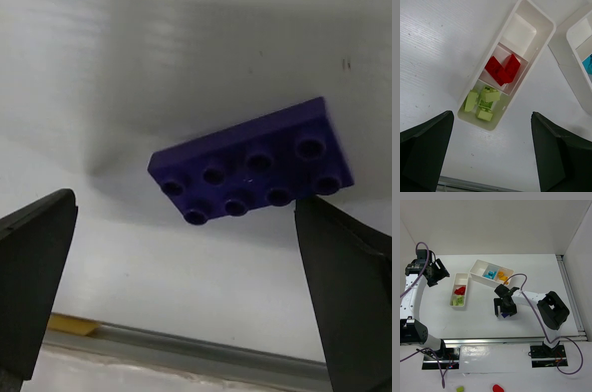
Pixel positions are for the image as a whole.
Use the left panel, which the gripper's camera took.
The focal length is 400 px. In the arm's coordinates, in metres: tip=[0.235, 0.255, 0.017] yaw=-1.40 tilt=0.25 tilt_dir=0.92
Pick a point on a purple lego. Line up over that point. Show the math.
Purple lego: pixel (256, 173)
Where the gripper would land: (183, 199)
Error right in the image ≈ 0.026 m
Error up in the image ≈ 0.022 m
Image right, in the arm's axes = (cos(yaw), sin(yaw)) = (cos(-1.40), sin(-1.40)) = (0.170, -0.985)
Image up, in the arm's axes = (-sin(yaw), cos(yaw)) = (0.985, 0.170)
Move = error right × image right + error up × image up = 0.026 × (0.170, -0.985) + 0.022 × (0.985, 0.170) = (0.026, -0.022) m
Target = tip + move = (0.235, 0.255) + (0.026, -0.022) = (0.261, 0.233) m
Distance to move = √(0.026² + (-0.022)²) = 0.034 m
Lined up before the move (within 0.02 m)? 0.034 ≥ 0.02, so no
